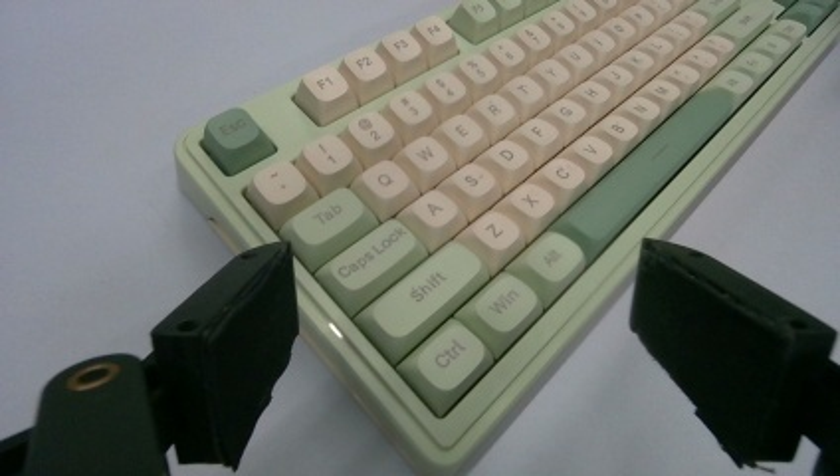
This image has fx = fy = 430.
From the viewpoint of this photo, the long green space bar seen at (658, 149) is 168 millimetres away.
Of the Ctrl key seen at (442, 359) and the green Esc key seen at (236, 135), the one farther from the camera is the green Esc key.
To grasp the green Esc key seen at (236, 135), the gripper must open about 18 millimetres.
